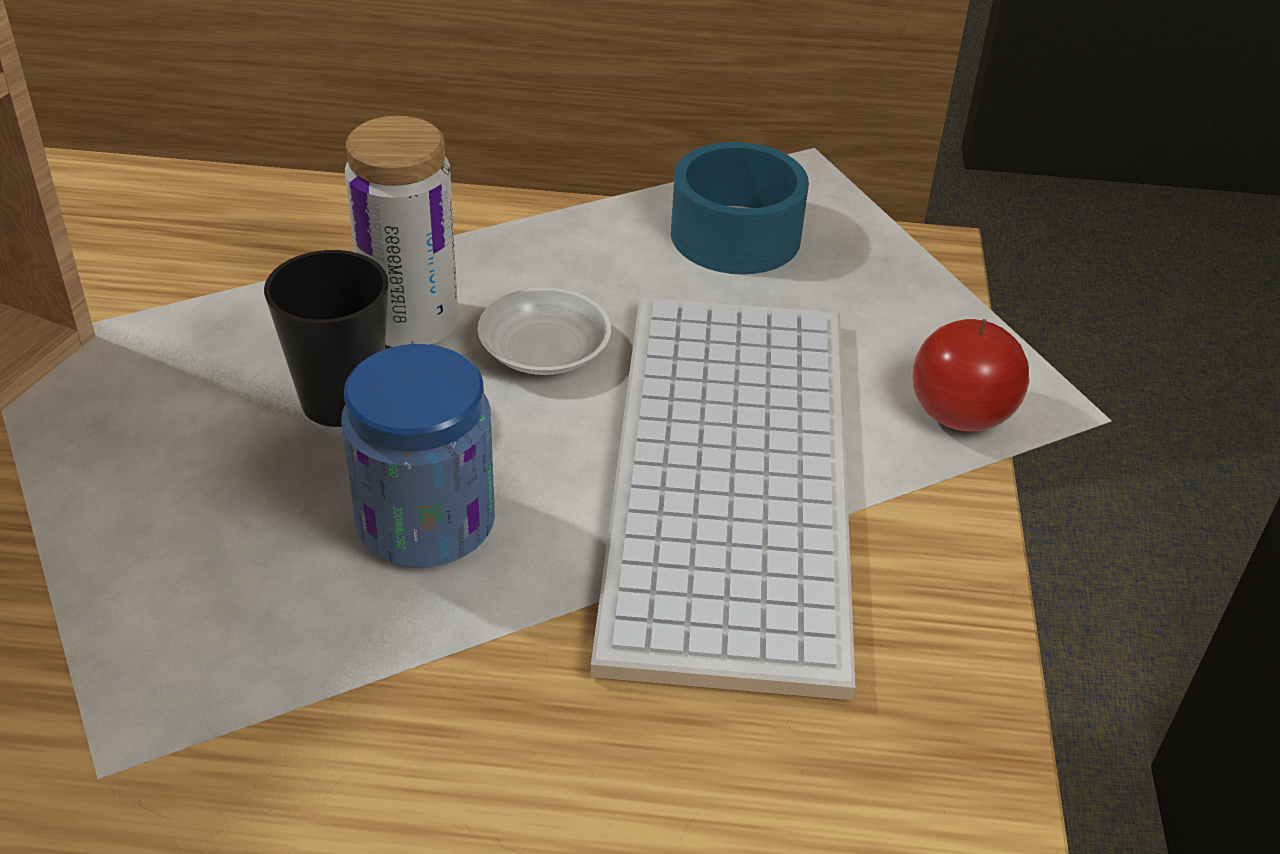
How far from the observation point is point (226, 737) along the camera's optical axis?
67.9 centimetres

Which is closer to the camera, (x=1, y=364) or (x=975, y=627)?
(x=975, y=627)

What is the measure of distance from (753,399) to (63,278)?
417mm

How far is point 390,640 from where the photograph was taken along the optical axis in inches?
28.55

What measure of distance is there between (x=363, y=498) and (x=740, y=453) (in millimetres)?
215

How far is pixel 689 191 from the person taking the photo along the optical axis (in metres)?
0.96

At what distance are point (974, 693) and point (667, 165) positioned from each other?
778mm

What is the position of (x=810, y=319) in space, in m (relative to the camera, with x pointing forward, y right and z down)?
(0.909, 0.108, -0.068)

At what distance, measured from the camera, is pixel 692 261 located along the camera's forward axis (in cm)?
97.9

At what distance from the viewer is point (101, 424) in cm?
83.5

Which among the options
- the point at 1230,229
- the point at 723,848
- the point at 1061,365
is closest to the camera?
the point at 723,848

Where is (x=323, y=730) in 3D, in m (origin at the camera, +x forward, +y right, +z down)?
(0.684, -0.151, 0.145)

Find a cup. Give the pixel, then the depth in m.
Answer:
(327, 341), 0.788 m

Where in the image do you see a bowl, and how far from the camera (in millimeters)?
(544, 330), 911 millimeters

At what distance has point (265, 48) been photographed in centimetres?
133.4

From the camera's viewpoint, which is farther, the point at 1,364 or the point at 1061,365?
the point at 1061,365

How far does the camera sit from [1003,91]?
2.17m

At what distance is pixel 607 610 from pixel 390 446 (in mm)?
137

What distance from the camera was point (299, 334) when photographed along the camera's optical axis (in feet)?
2.58
